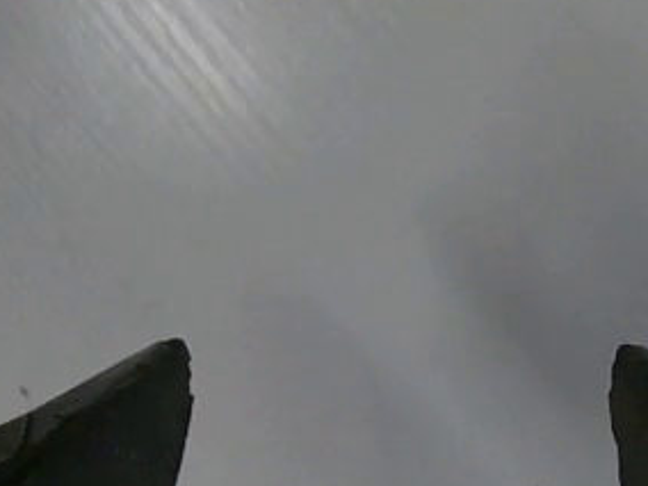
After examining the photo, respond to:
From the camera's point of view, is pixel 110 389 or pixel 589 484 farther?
pixel 589 484

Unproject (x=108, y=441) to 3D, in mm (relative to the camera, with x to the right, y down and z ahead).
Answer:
(-27, 25, 116)

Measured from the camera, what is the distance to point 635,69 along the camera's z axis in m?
0.223

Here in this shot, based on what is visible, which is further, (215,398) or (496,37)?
(215,398)

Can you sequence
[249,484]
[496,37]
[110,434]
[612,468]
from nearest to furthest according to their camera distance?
[110,434], [496,37], [612,468], [249,484]

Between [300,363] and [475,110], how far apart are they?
0.088 m

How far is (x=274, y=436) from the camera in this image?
0.875ft

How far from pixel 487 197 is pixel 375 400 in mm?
68

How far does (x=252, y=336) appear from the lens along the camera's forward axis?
260 mm

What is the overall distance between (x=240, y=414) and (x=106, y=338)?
0.147 feet

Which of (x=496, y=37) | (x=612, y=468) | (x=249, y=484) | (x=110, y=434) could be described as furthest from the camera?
(x=249, y=484)

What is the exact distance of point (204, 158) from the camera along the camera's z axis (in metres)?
0.250

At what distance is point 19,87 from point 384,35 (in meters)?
0.101

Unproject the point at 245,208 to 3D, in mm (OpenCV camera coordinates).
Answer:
(-21, -9, 251)

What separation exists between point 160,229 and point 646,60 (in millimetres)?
139

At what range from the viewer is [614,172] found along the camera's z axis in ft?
0.754

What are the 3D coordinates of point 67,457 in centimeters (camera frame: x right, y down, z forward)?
(-2.8, 2.4, 10.4)

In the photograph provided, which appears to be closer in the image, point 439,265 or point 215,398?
point 439,265

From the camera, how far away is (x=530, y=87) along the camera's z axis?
0.229 meters

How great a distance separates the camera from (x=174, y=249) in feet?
0.846

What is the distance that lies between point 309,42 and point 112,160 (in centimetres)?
6.4

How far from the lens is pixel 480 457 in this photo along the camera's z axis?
257 mm

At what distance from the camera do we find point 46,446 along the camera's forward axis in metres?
0.102
